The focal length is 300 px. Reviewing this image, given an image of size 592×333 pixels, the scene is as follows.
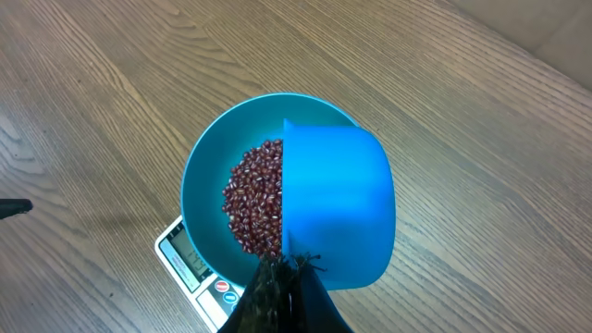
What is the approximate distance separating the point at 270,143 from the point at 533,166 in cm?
28.2

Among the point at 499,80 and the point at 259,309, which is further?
the point at 499,80

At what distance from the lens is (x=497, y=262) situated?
29.9 cm

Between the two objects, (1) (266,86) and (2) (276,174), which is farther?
(1) (266,86)

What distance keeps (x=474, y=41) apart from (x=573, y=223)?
0.752ft

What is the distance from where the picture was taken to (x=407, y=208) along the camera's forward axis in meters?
0.323

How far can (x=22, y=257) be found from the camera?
364 mm

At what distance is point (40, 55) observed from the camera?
1.471ft

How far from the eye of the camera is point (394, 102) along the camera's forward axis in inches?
14.08

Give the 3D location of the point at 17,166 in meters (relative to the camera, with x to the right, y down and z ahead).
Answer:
(-0.372, 0.002, 0.400)

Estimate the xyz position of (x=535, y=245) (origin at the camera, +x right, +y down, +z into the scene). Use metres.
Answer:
(0.243, 0.081, 0.299)

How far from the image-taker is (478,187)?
0.320 meters

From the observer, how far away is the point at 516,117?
0.335m

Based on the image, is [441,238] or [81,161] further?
[81,161]

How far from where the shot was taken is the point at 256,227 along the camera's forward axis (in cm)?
28.1

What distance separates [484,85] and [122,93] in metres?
0.462

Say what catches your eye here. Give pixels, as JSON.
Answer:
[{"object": "scoop", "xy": [338, 203]}]

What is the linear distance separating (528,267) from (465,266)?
2.32 inches
